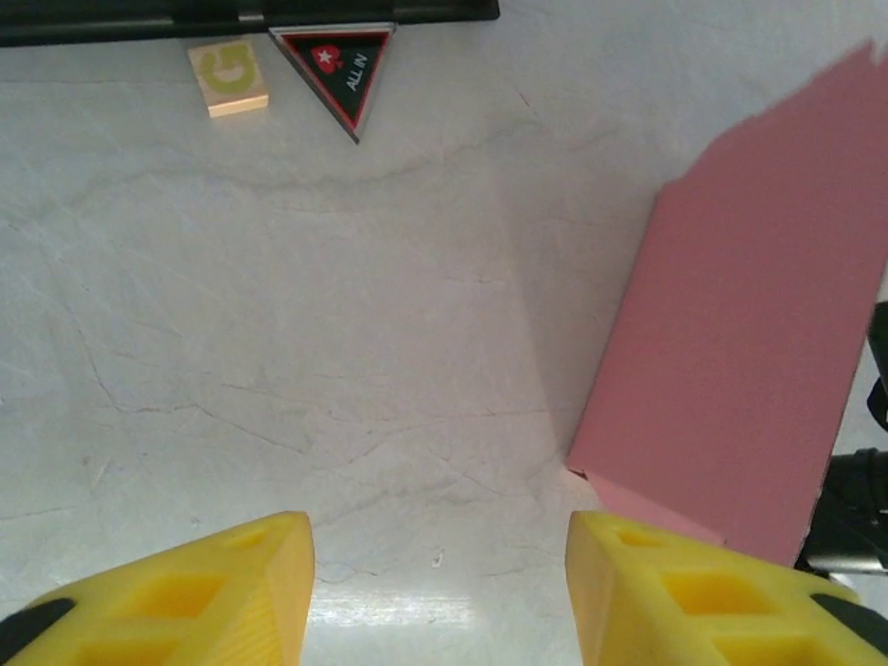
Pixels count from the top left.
Query: To put the small wooden letter block @ <229, 77> where the thin pink card paper box @ <708, 430> is, should it go right or left in the photo?
Result: Right
Query: Quick check: is the small wooden letter block @ <229, 77> more than 7 cm wide? Yes or no?
Result: No
Query: In the image, is the thin pink card paper box @ <708, 430> up or down from the small wooden letter block @ <229, 77>?
Result: Down
